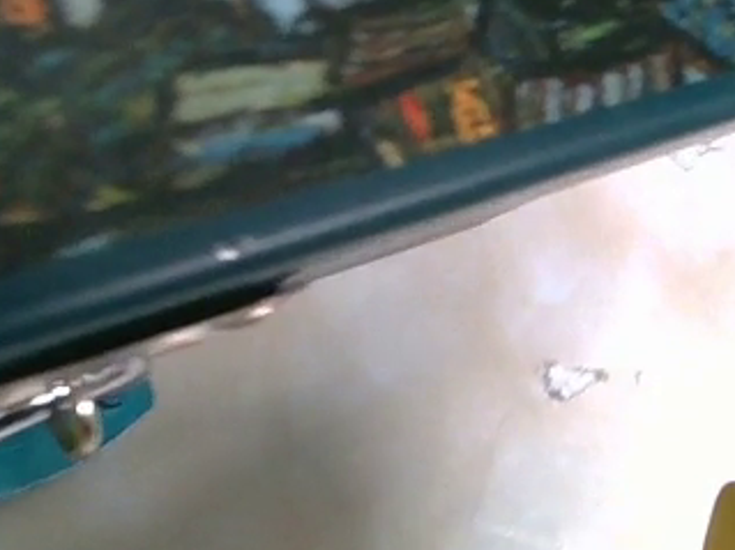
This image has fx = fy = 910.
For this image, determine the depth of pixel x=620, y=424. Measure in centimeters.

14.6 cm

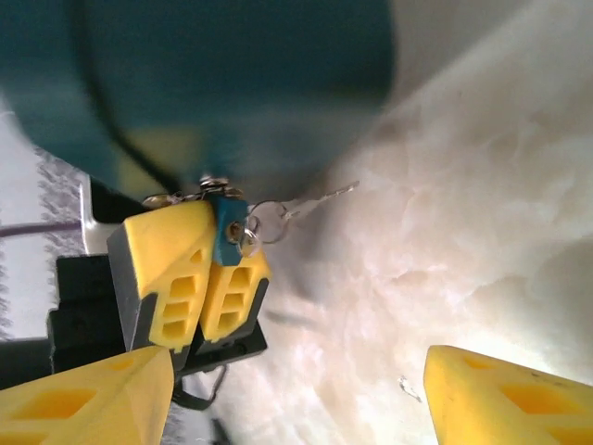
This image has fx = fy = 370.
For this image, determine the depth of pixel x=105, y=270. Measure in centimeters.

17.8 cm

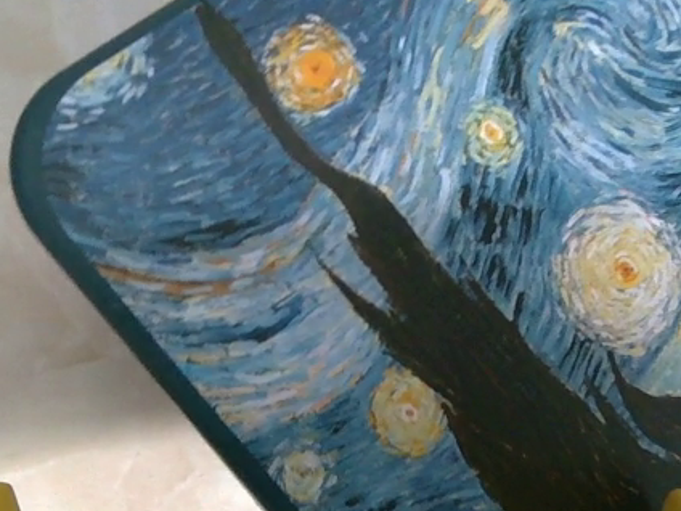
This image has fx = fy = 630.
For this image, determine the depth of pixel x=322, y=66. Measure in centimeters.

8.8 cm

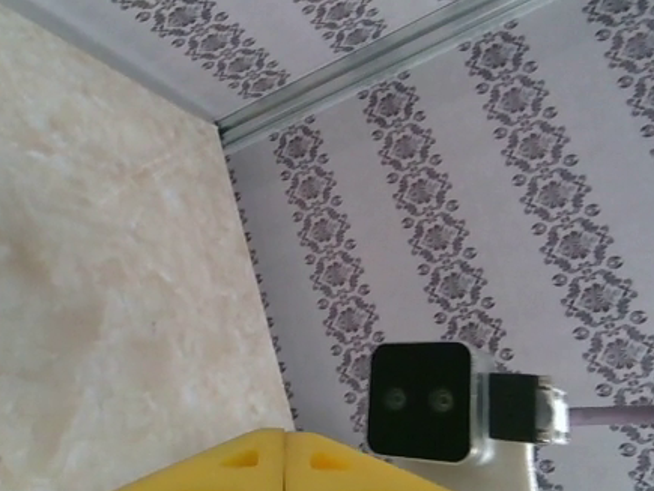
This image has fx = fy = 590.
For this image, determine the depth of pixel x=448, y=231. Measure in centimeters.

70.4 cm

